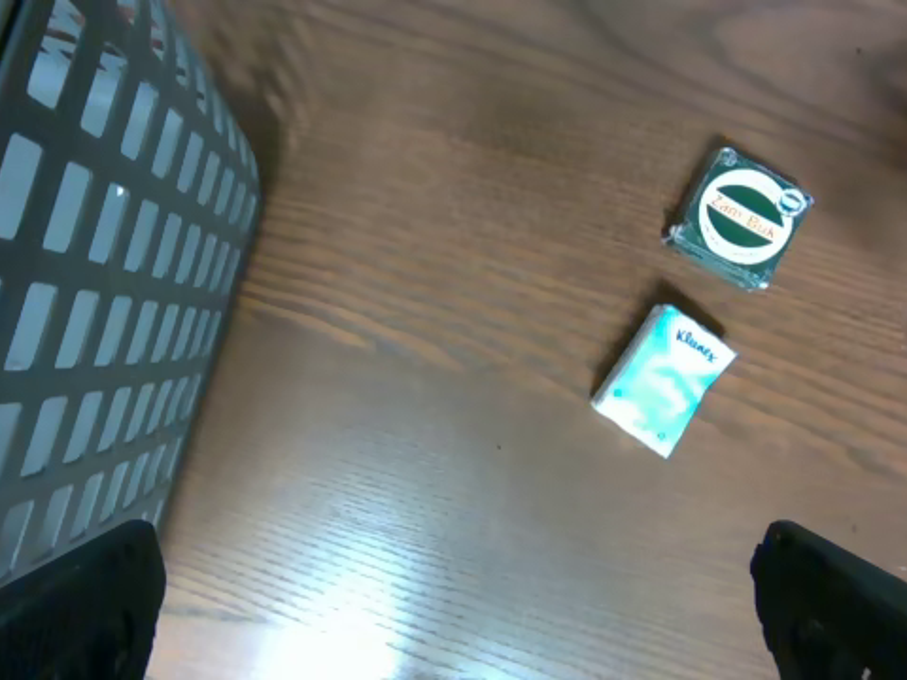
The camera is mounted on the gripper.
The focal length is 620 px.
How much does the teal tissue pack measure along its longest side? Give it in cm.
I make the teal tissue pack about 7.3 cm.
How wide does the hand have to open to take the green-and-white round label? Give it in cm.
The green-and-white round label: about 5.6 cm.
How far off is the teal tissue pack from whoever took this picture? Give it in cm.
Looks like 34.8 cm.
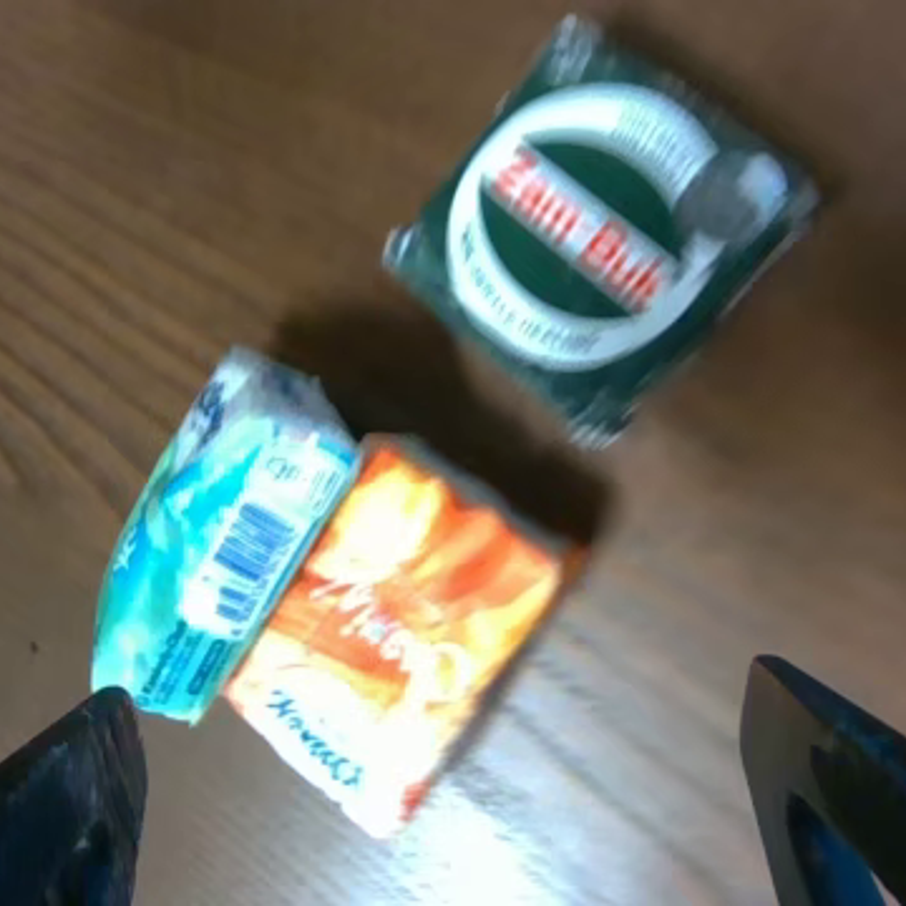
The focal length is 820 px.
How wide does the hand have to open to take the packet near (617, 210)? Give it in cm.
The packet near (617, 210): about 6.2 cm.
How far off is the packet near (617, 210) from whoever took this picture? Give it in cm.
Looks like 16.2 cm.
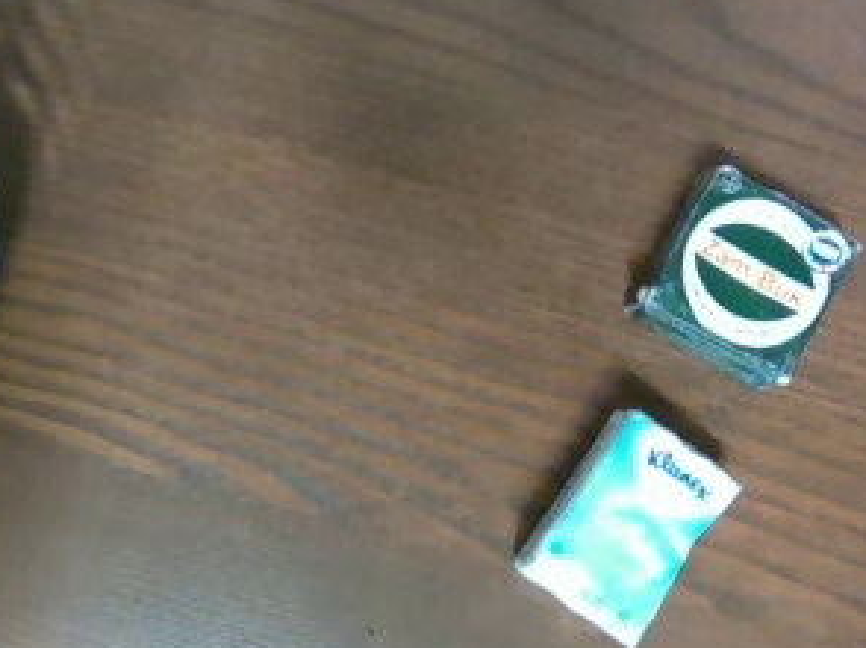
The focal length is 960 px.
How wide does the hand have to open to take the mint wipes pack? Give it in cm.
The mint wipes pack: about 4.9 cm.
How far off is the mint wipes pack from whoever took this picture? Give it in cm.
Looks like 34.8 cm.
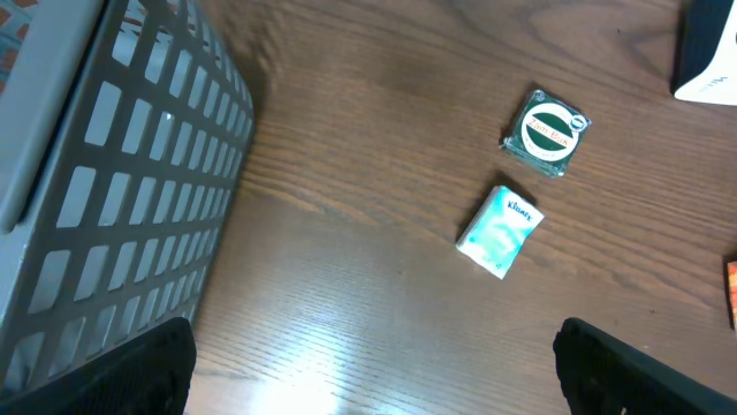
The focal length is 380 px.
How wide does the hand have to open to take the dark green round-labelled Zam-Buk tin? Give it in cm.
The dark green round-labelled Zam-Buk tin: about 6.3 cm.
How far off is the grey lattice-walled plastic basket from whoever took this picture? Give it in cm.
Looks like 16.9 cm.
